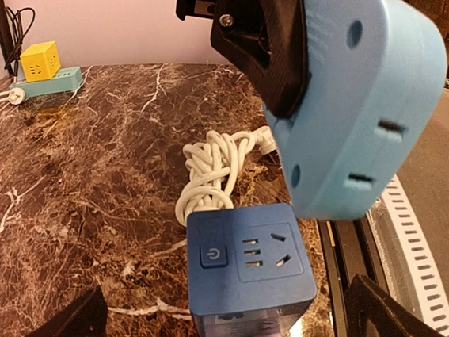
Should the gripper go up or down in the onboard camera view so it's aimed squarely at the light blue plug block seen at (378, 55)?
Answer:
up
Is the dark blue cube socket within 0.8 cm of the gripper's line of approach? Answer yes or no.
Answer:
no
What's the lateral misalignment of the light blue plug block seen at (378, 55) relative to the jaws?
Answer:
right 2.5 cm
